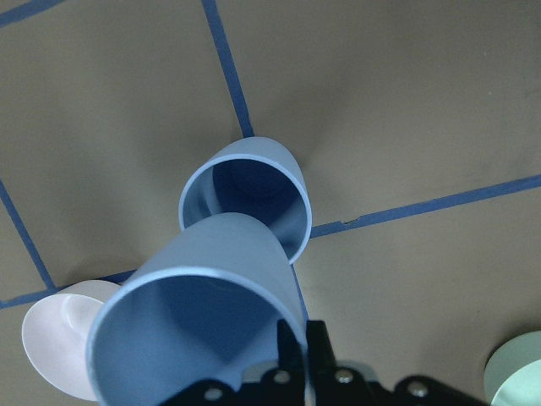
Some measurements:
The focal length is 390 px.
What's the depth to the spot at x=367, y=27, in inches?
11.2 in
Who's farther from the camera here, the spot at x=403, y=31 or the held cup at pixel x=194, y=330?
the spot at x=403, y=31
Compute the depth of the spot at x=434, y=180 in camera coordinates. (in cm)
31.4 cm
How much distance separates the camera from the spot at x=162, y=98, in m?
0.318 m
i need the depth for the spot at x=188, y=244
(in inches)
6.2 in
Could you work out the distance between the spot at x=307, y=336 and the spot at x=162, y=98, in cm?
24.2 cm
